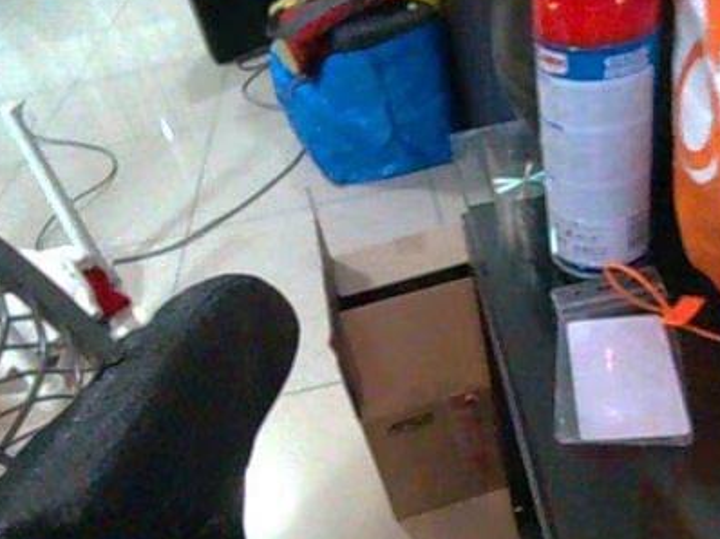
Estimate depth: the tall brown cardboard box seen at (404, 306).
roughly 91.5 cm
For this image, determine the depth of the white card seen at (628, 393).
roughly 37.4 cm
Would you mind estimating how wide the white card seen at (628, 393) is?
roughly 5.4 cm
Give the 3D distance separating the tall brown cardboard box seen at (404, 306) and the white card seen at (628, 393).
roughly 56.4 cm
